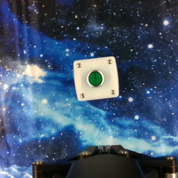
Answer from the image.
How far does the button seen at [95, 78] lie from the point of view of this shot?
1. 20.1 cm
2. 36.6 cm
2. 36.6 cm
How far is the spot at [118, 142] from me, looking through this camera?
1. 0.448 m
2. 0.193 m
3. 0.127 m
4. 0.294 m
1. 0.448 m
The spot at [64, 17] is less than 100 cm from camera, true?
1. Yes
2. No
1. Yes
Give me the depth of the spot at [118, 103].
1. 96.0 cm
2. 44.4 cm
2. 44.4 cm
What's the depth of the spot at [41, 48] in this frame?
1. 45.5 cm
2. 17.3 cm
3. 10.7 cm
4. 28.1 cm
1. 45.5 cm
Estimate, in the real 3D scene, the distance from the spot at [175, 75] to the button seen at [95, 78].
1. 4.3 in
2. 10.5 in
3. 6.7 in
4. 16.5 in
3. 6.7 in
